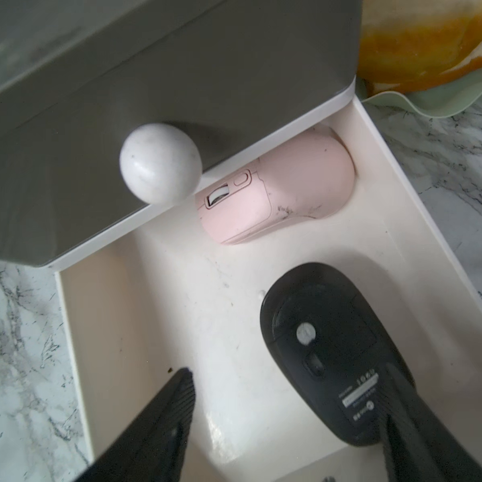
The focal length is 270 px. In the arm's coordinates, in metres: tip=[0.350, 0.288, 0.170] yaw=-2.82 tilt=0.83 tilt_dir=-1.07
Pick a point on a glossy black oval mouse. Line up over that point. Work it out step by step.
Glossy black oval mouse: at (328, 342)
Going straight down, the gripper lands at: (299, 372)
Gap right in the image ≈ 0.016 m
Gap up in the image ≈ 0.014 m
Image right, in the arm's axes = (cos(yaw), sin(yaw)) = (cos(-2.82), sin(-2.82)) = (-0.949, -0.316)
Image up, in the arm's axes = (-sin(yaw), cos(yaw)) = (0.316, -0.949)
Move = gap right * image right + gap up * image up = 0.016 * (-0.949, -0.316) + 0.014 * (0.316, -0.949) = (-0.011, -0.018) m
New position = tip + move = (0.350, 0.288) + (-0.011, -0.018) = (0.339, 0.270) m
Distance to move = sqrt((-0.011)^2 + (-0.018)^2) = 0.021 m
Lined up to begin with (within 0.02 m)? 0.021 >= 0.02, so no
